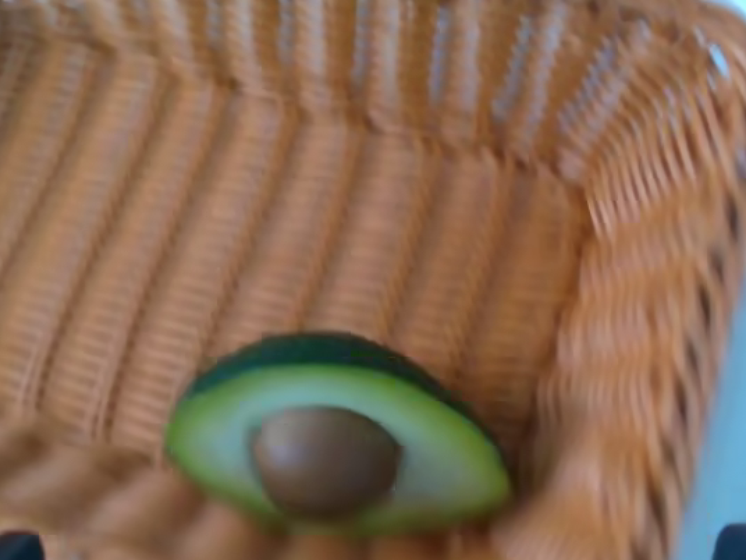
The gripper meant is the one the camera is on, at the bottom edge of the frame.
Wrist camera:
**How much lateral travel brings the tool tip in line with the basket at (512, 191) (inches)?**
1.9 inches right.

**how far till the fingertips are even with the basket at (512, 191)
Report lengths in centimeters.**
About 16.7 centimeters.

